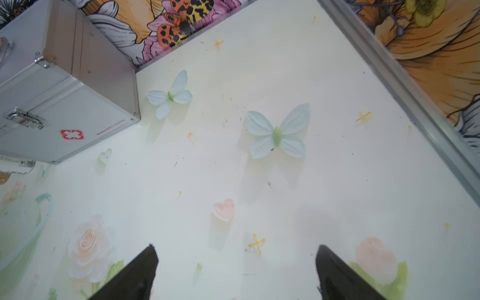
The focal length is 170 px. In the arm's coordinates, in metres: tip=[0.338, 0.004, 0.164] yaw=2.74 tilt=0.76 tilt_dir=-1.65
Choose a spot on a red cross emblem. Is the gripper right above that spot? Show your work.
Red cross emblem: at (69, 134)
Where the gripper would land: (267, 221)
Offset right in the picture: about -0.391 m
Offset up in the picture: about 0.146 m
Picture right, in the arm's axes = (cos(yaw), sin(yaw)) = (cos(2.74), sin(2.74)) = (-0.920, 0.391)
Picture up, in the arm's axes = (-sin(yaw), cos(yaw)) = (-0.391, -0.920)
Move = offset right * picture right + offset up * picture up = -0.391 * (-0.920, 0.391) + 0.146 * (-0.391, -0.920) = (0.303, -0.287) m
Target = tip + move = (0.338, 0.004) + (0.303, -0.287) = (0.641, -0.283) m
Distance to move = sqrt(0.303^2 + (-0.287)^2) = 0.417 m
Lined up (within 0.02 m)? 0.417 >= 0.02, so no
